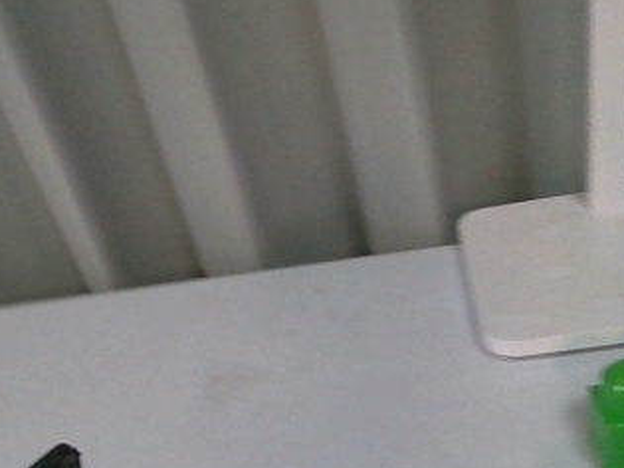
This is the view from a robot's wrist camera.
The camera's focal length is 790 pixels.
<question>Please tell me the depth of the point at (432, 54) as seen from the camera. Answer in centimetres. Answer in JSON.</question>
<answer>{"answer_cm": 59}</answer>
<question>Give me the range from the camera to the point at (567, 62). Answer in centimetres. Answer in JSON.</question>
<answer>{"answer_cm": 59}</answer>
<question>Depth to the point at (169, 346), please. Answer in centimetres. Answer in JSON.</question>
<answer>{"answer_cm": 58}</answer>
<question>Depth-wise, the point at (72, 76) or the point at (129, 435): which comes first? Answer in JSON.</question>
<answer>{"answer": "point at (129, 435)"}</answer>
